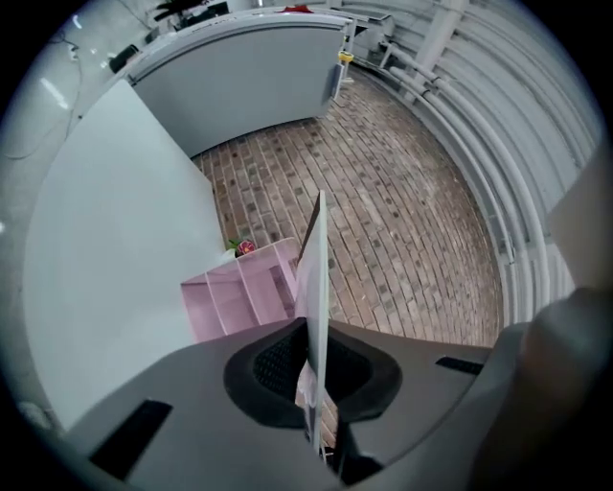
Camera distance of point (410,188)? 69 centimetres.
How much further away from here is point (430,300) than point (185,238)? 23 centimetres.
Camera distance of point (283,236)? 61 centimetres.
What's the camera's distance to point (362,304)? 57 centimetres.
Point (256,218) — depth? 62 centimetres.
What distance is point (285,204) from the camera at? 63 centimetres.
